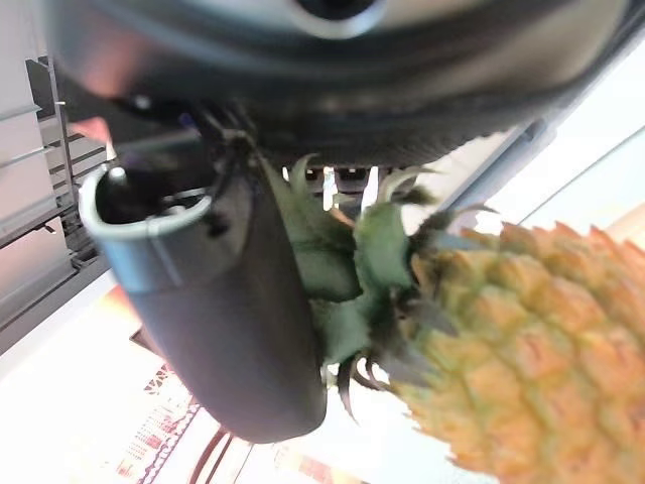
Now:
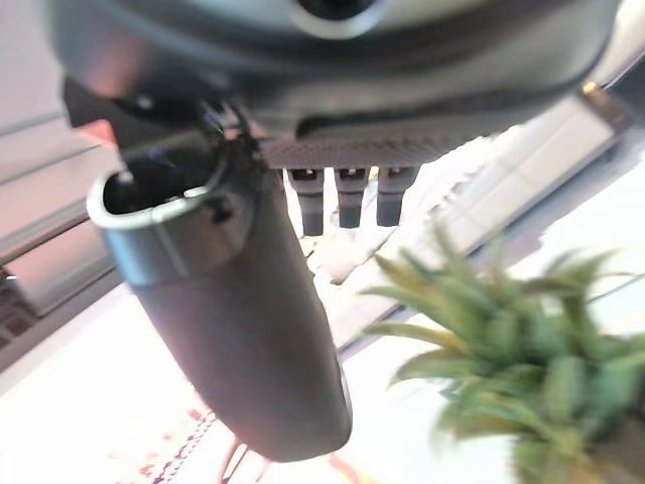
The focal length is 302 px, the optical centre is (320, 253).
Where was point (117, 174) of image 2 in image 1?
on the gripper
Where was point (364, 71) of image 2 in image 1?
on the gripper
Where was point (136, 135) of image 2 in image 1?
on the gripper
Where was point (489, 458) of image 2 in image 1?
hidden
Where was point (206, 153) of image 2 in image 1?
on the gripper
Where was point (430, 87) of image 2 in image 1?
on the gripper
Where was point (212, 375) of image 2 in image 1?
on the gripper
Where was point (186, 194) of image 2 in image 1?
moved
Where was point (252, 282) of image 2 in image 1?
on the gripper
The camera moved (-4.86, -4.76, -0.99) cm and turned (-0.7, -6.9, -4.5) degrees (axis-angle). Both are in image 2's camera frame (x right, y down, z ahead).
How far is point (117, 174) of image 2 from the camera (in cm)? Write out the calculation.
In image 1: it moves with the camera, so can't triangulate
Estimated depth ~ 5.7 cm
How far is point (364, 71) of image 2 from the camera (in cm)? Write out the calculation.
In image 1: it moves with the camera, so can't triangulate
Estimated depth ~ 4.5 cm
